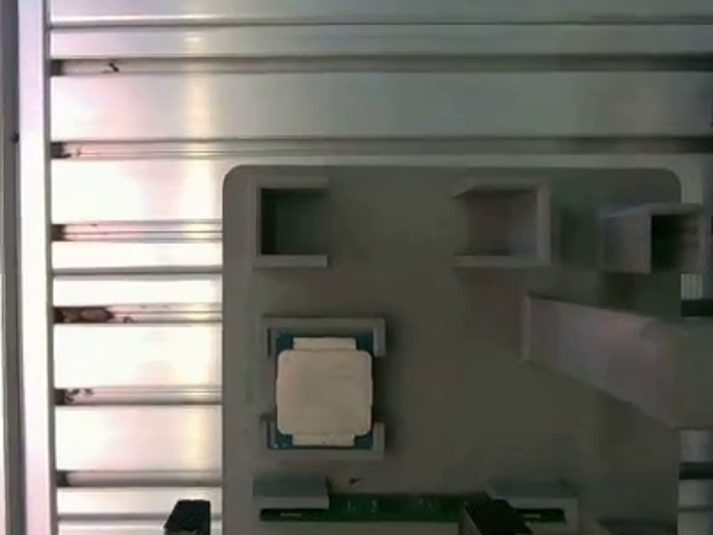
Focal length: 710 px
1. More than 50 centimeters between the camera and the point at (331, 77)? Answer yes or no.
no
2. What is the depth value of the tray at pixel (438, 388)?
34 centimeters
3. What's the depth of the point at (320, 239) in this frame?
33 centimeters
4. Please give distance of the tray at pixel (438, 388) from the point at (621, 132).
15 centimeters
5. Let me know the depth of the point at (621, 242).
32 centimeters
